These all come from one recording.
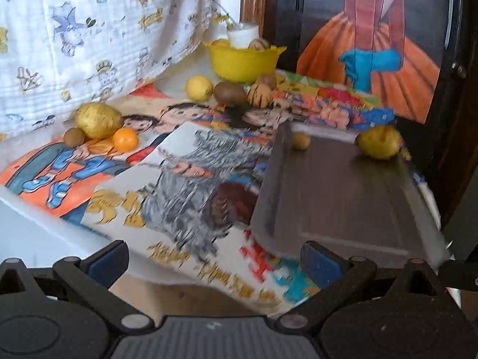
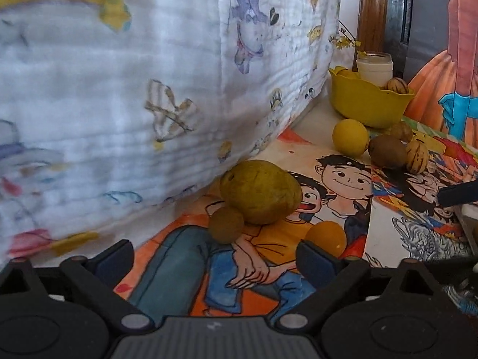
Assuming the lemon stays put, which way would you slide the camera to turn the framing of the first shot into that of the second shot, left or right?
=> Left
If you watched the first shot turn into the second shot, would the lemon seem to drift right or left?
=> Right
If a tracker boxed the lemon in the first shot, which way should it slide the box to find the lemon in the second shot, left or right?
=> Right
